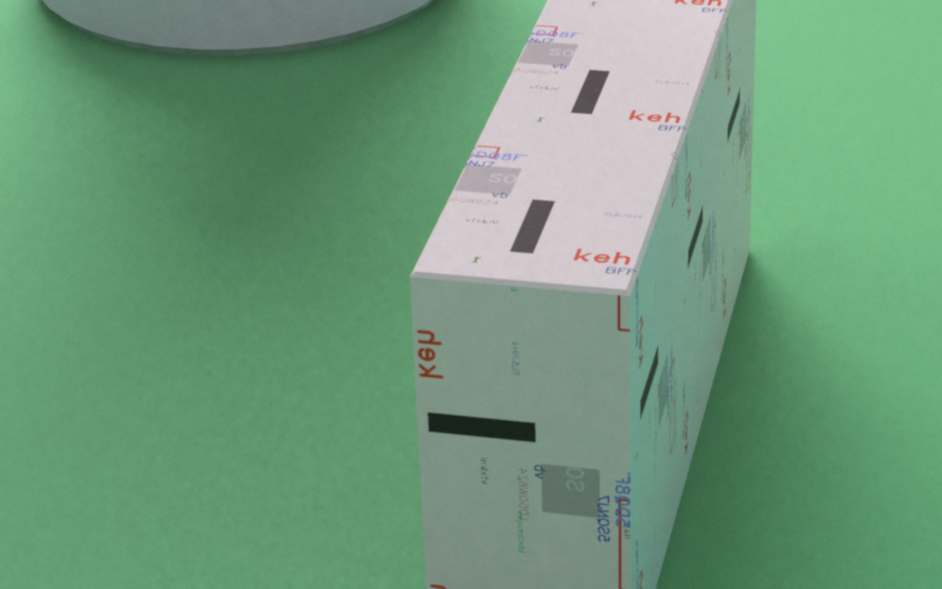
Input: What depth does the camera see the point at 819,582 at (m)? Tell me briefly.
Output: About 0.516 m.
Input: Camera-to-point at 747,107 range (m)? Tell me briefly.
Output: About 0.601 m from the camera.
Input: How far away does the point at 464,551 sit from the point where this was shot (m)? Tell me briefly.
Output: Close to 0.484 m.
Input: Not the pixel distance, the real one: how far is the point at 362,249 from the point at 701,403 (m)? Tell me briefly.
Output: About 0.116 m.
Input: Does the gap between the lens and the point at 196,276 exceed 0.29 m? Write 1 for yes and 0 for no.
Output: 1
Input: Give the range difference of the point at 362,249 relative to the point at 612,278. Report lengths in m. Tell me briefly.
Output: The point at 362,249 sits 0.190 m further back.
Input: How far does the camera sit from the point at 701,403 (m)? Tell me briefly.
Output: Roughly 0.564 m.
